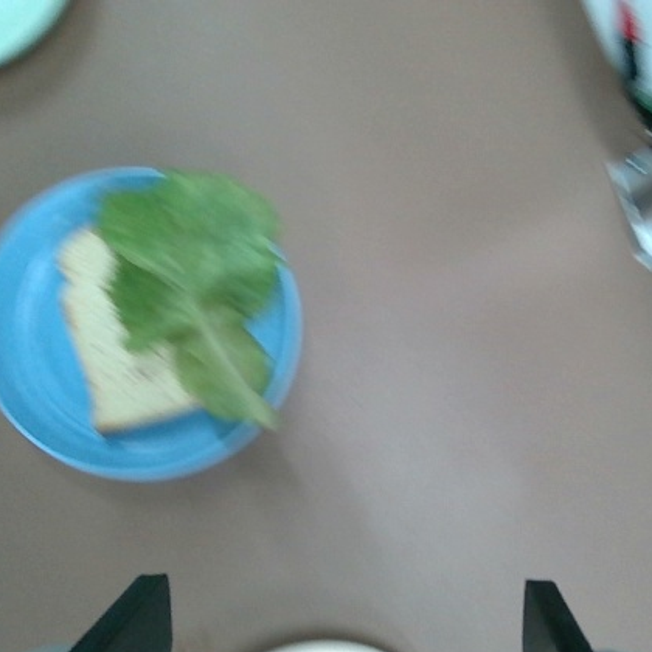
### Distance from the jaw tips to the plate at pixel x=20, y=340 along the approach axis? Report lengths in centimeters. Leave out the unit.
22.9

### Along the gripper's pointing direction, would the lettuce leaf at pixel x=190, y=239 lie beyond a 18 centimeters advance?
Yes

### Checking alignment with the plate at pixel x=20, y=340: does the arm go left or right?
left

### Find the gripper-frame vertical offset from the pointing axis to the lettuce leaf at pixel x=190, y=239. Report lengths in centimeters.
up by 11.9

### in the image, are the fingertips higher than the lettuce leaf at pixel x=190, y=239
No

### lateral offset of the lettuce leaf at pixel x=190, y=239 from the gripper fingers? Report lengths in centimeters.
left by 11.4

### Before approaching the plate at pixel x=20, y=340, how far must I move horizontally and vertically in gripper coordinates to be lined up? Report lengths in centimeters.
left by 22.5; up by 5.6

